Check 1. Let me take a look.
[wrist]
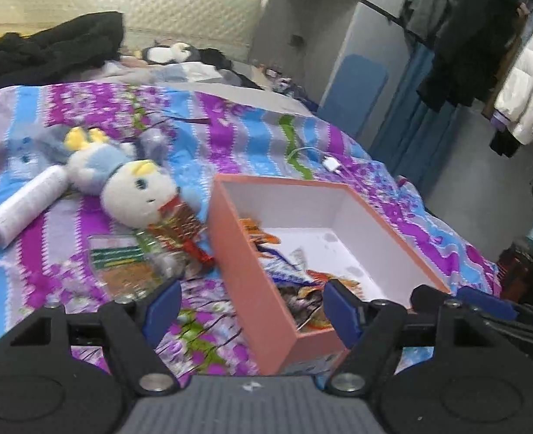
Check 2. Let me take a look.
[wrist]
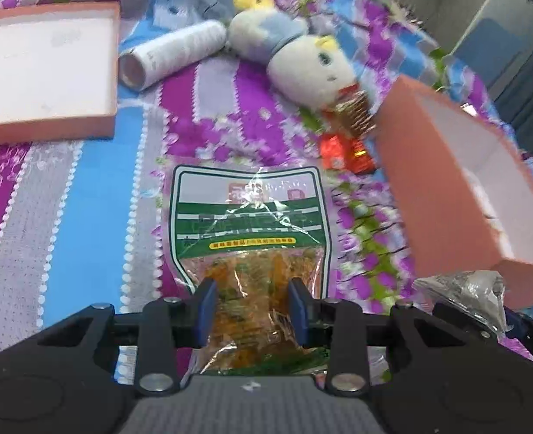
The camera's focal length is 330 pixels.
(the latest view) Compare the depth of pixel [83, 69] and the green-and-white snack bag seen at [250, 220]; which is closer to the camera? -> The green-and-white snack bag seen at [250, 220]
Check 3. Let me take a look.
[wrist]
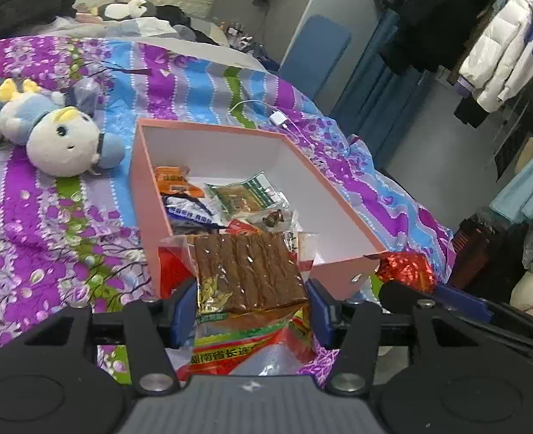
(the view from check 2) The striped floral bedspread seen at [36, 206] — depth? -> 23.9 cm
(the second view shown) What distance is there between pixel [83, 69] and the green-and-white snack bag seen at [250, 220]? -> 35.9 cm
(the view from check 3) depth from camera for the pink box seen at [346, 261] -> 40.6 cm
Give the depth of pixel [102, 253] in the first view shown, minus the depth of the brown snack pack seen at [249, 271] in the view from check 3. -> 30.6 cm
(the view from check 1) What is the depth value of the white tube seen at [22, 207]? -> 42.3 cm
